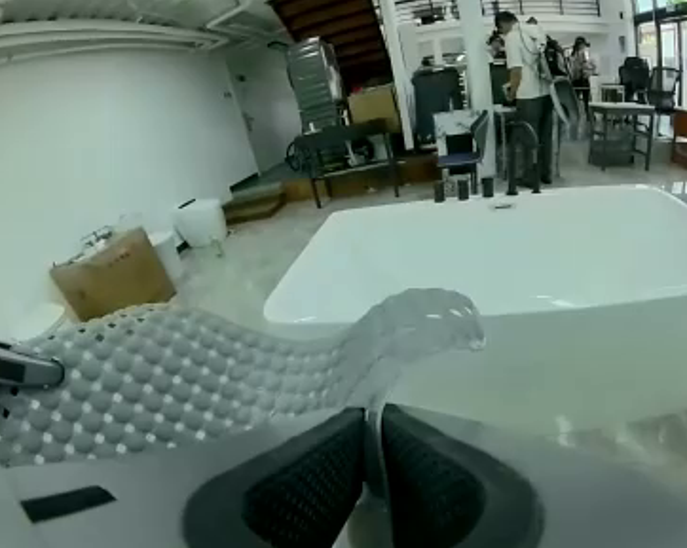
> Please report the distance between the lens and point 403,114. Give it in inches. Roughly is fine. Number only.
122
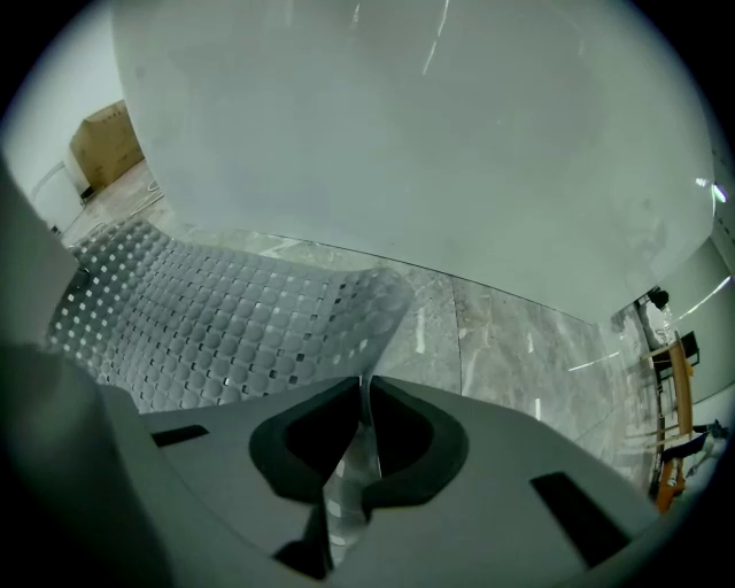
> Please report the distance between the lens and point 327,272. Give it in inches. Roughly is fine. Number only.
11
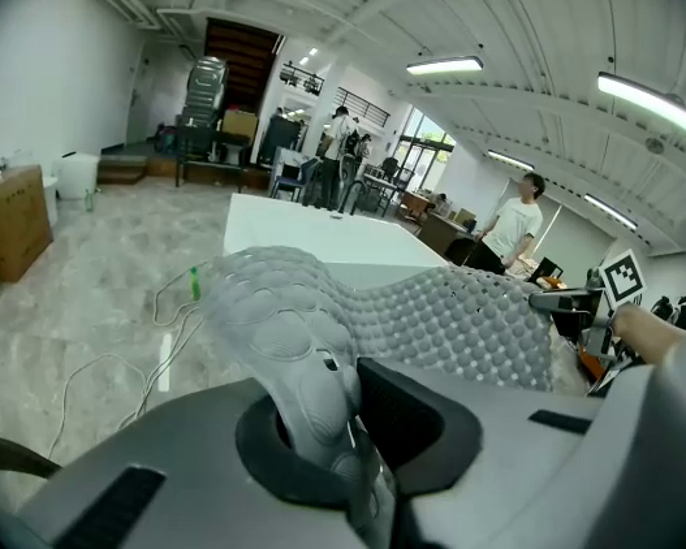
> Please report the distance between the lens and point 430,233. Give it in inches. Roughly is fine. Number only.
92
